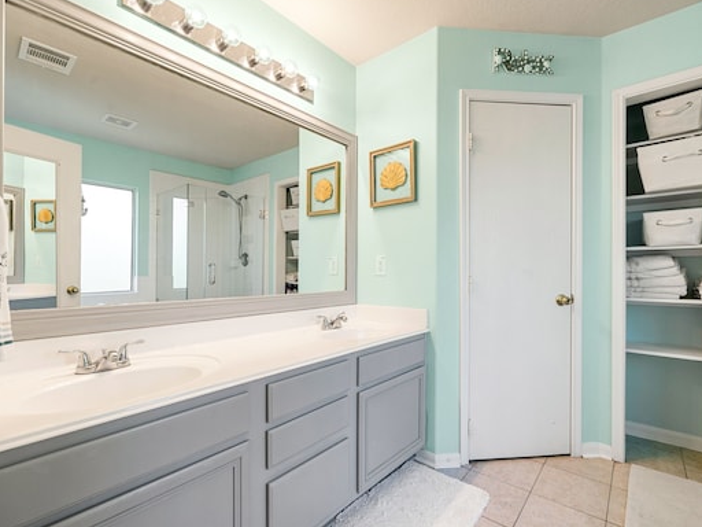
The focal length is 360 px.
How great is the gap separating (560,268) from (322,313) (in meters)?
1.39

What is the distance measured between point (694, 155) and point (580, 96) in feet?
2.15

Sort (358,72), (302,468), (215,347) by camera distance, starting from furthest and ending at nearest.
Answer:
(358,72)
(215,347)
(302,468)

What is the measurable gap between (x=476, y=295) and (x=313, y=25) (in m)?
1.73

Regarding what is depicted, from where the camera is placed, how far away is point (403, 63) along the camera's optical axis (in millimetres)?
2131

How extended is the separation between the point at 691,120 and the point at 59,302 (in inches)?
117

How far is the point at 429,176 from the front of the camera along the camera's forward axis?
1992 millimetres

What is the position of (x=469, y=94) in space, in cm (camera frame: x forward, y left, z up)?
(199, -67, 94)

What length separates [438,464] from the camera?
6.32ft

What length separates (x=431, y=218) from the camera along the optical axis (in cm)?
198

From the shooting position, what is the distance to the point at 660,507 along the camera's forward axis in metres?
1.54

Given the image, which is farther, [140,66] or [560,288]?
[560,288]

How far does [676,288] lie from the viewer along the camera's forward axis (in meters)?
1.93

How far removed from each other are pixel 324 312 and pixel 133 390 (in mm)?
1061

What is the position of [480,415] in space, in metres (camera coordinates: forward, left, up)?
(1.98, -0.74, -0.87)

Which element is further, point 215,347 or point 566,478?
point 566,478

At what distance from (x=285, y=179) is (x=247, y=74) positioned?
511 millimetres

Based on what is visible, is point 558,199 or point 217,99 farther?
point 558,199

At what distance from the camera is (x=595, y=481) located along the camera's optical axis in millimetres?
1756

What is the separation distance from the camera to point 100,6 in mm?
1299

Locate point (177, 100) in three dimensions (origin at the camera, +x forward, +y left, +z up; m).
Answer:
(1.53, 0.71, 0.67)

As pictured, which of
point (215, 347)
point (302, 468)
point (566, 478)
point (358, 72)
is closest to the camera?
point (302, 468)

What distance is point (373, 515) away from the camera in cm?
156
